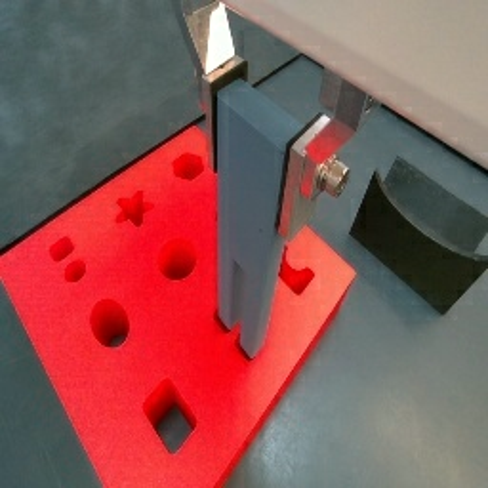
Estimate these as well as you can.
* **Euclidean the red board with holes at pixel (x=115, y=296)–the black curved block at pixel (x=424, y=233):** 0.293 metres
